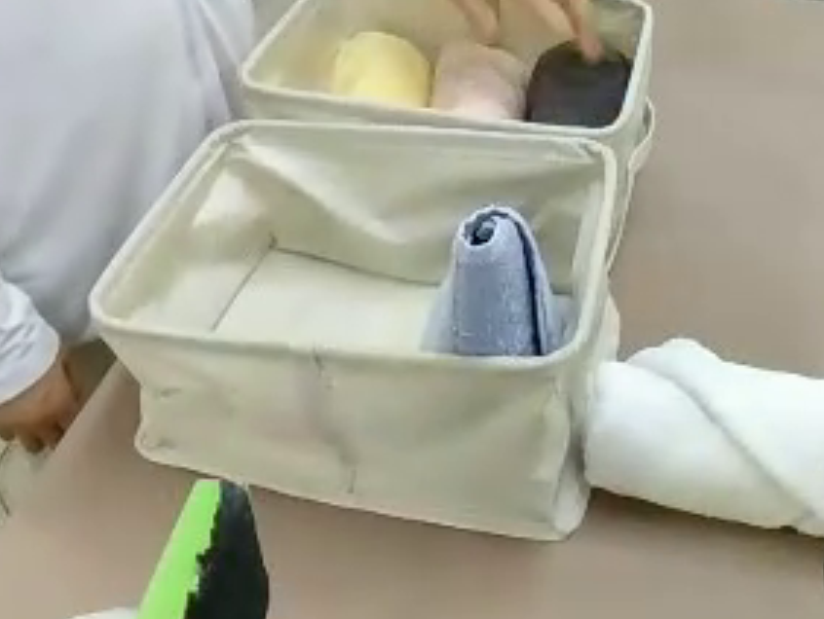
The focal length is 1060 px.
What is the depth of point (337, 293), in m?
0.740
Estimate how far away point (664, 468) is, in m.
0.572
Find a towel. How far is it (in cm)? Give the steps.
Position in the image: (693, 433)
Edge pixels: (782, 527), (809, 378)
Span in pixels = sqrt((809 - 782)^2 + (527 - 378)^2) = 151 px
Physical span: about 8.7 cm
Distance = focal length * physical span / span in pixels = 1060 * 8.7 / 151 = 61.1 cm
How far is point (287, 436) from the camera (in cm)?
57.6
